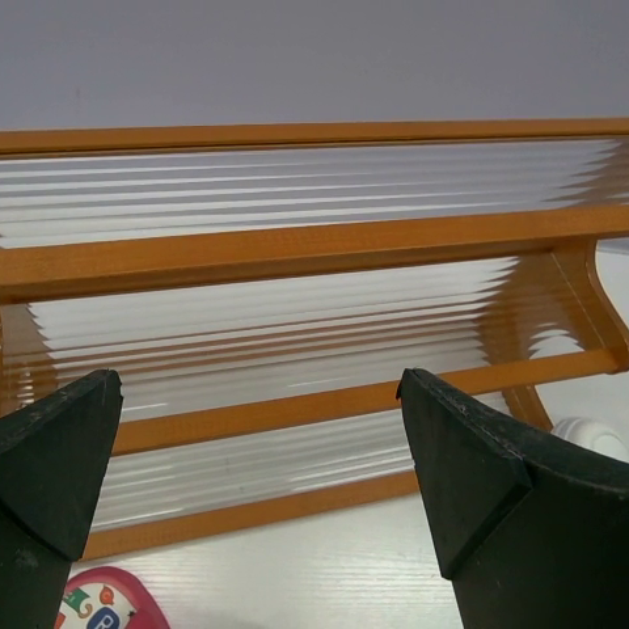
the pink shoe at (106, 596) horizontal side vs hand	left
camera range to the pink shoe at (106, 596)	39.0 centimeters
